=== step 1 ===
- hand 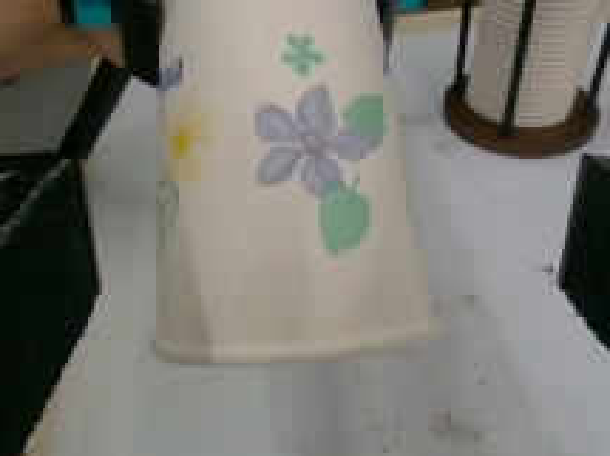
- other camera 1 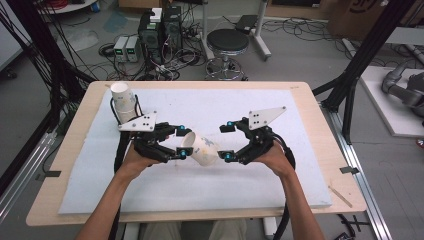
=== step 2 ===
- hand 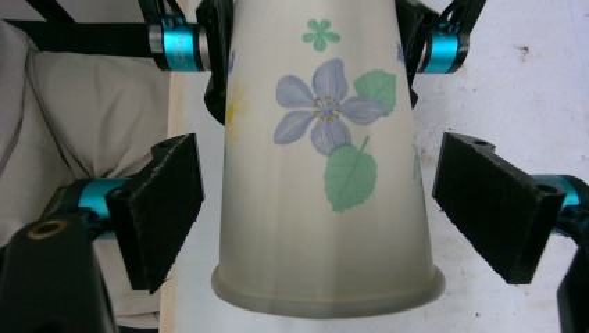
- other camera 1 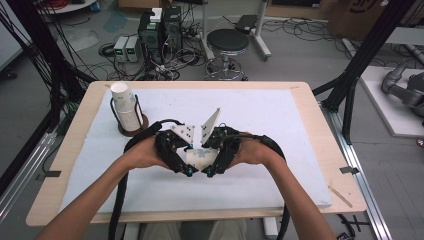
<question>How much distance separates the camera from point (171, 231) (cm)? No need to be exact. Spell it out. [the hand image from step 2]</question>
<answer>eight centimetres</answer>
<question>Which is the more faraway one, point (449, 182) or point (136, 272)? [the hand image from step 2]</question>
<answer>point (449, 182)</answer>
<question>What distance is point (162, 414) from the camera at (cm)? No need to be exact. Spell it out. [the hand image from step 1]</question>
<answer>twenty-eight centimetres</answer>
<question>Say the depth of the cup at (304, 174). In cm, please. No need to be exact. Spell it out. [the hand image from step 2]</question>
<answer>six centimetres</answer>
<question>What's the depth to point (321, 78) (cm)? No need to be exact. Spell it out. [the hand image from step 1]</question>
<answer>twelve centimetres</answer>
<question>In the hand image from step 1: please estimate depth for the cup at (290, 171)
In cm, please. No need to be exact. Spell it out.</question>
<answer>twelve centimetres</answer>
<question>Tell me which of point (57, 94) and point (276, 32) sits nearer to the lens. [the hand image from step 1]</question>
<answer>point (276, 32)</answer>
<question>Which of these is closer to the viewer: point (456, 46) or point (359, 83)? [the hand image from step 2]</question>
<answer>point (359, 83)</answer>
